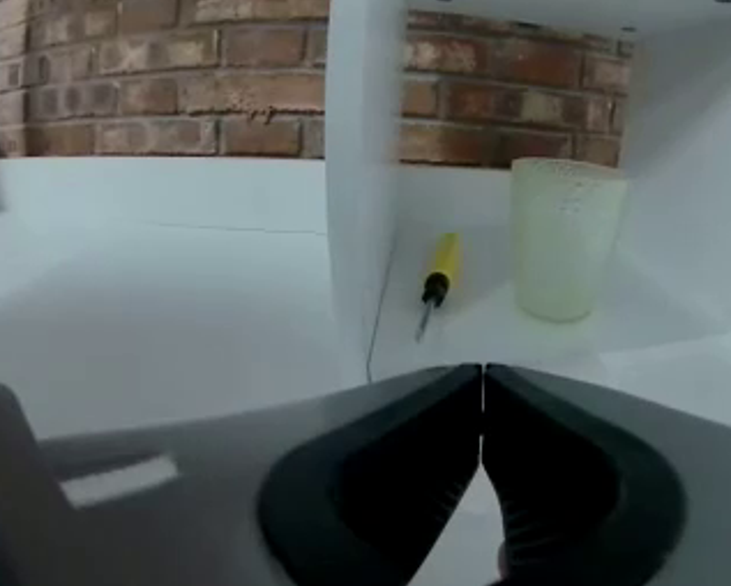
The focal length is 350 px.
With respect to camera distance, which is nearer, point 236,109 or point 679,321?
point 679,321

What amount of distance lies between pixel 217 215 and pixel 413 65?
0.30 m

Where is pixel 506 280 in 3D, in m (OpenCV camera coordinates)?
(0.106, -0.007, 0.255)

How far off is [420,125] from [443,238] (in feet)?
0.65

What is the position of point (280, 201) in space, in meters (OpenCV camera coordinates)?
(-0.099, -0.099, 0.402)

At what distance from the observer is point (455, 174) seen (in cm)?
35.3

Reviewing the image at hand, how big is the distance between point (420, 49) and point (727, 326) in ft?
1.45

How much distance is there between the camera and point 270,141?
1.486 feet

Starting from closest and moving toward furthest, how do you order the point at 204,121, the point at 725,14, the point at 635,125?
1. the point at 725,14
2. the point at 635,125
3. the point at 204,121

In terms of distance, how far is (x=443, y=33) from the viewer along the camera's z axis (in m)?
0.35

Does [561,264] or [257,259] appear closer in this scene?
[561,264]

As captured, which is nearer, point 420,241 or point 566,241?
point 566,241

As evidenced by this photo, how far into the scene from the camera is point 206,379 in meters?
0.20

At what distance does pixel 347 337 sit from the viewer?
0.18 metres

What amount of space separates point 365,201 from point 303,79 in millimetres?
334

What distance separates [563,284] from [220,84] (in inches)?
18.97

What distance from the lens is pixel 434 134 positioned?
1.359ft

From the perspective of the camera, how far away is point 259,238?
387mm

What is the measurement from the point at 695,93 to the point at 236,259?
0.44 meters

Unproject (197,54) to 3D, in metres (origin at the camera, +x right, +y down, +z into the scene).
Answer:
(-0.252, -0.297, 0.412)

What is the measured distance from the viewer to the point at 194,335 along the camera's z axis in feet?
0.78

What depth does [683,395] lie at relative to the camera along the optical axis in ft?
0.47

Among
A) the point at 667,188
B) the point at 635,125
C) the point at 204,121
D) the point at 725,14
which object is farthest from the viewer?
the point at 204,121
